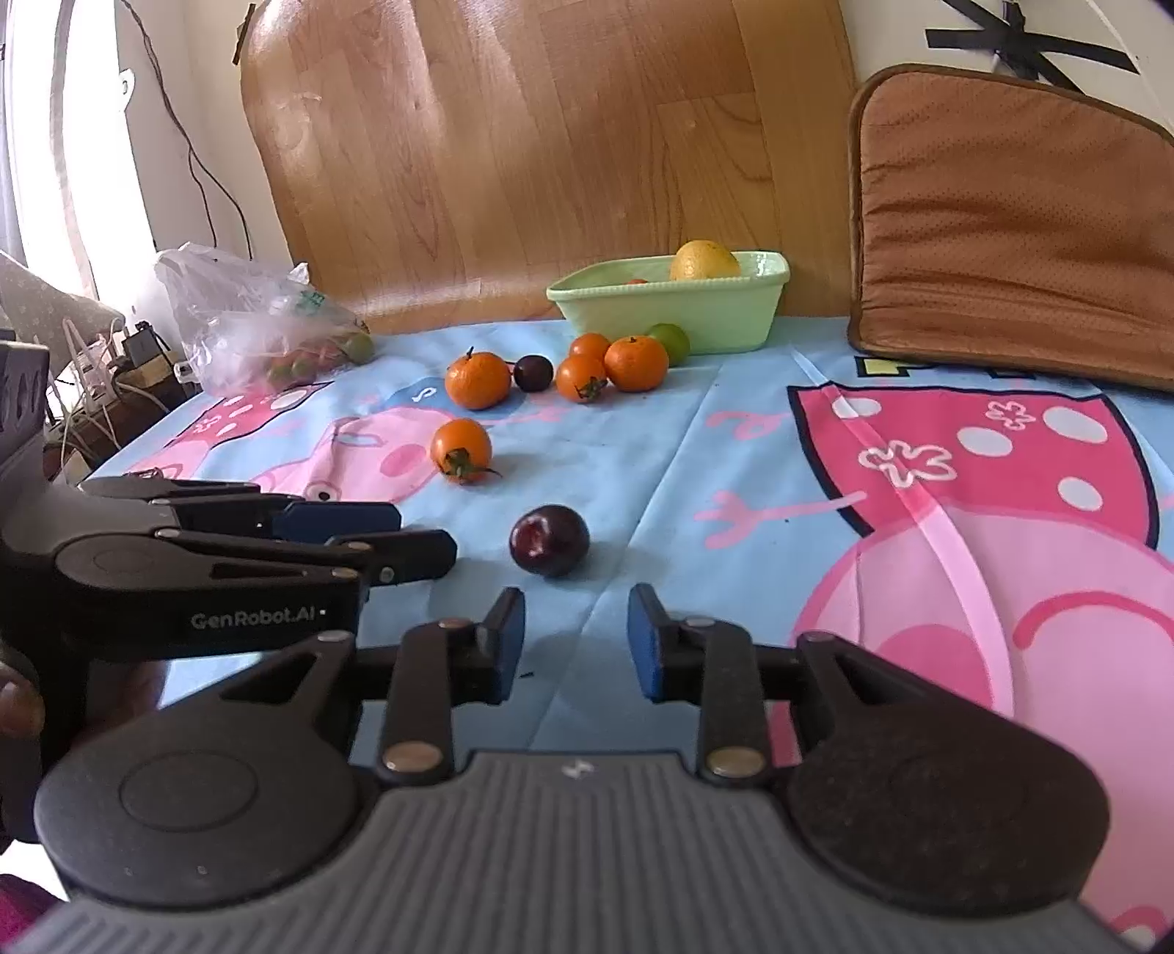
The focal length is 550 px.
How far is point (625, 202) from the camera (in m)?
0.47
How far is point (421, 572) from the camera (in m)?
0.18
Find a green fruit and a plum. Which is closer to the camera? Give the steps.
Green fruit: pixel (672, 340), depth ≈ 33.1 cm
Plum: pixel (551, 540), depth ≈ 17.8 cm
Comparison: 17.8 < 33.1
Closer: plum
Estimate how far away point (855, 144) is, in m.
0.35
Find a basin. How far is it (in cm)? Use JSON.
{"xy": [734, 316], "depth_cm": 33.2}
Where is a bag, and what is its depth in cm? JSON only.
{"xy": [257, 323], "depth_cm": 47.5}
